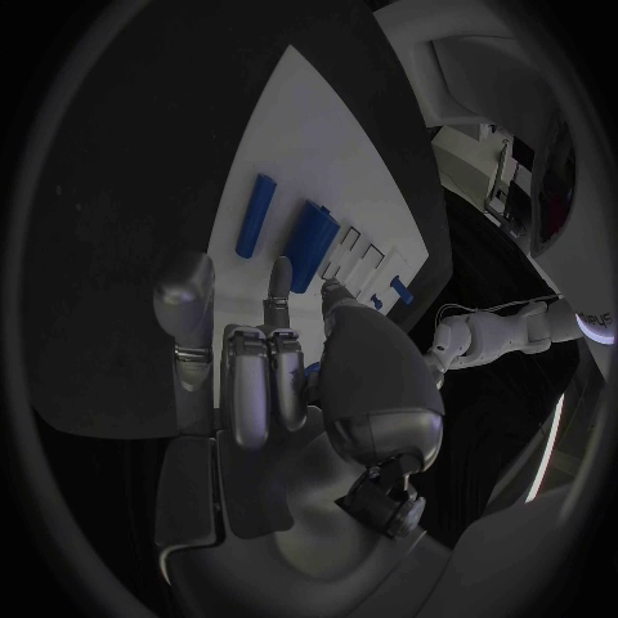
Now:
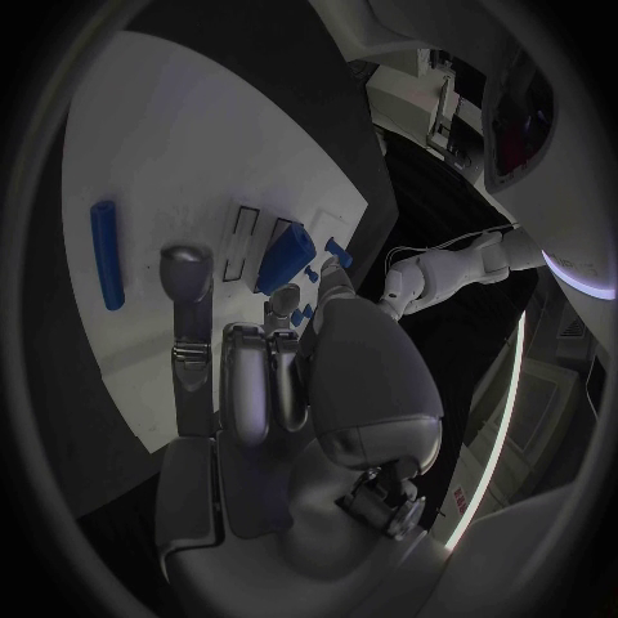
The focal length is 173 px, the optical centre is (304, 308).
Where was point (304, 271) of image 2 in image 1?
[371, 297]
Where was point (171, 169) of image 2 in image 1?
[310, 176]
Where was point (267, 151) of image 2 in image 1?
[369, 190]
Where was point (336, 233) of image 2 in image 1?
[401, 273]
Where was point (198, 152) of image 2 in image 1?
[329, 173]
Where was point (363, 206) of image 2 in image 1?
[425, 256]
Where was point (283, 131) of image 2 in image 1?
[381, 179]
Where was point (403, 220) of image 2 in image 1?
[455, 282]
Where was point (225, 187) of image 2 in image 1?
[339, 206]
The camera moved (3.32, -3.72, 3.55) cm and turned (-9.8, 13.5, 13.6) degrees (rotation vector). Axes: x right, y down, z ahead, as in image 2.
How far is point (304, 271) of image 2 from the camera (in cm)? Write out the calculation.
Match in image 1: (371, 297)
Lens distortion: too large to triangulate
Estimated depth: about 25.5 cm
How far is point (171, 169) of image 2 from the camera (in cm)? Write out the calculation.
Match in image 1: (310, 176)
Lens distortion: too large to triangulate
Estimated depth: about 7.3 cm
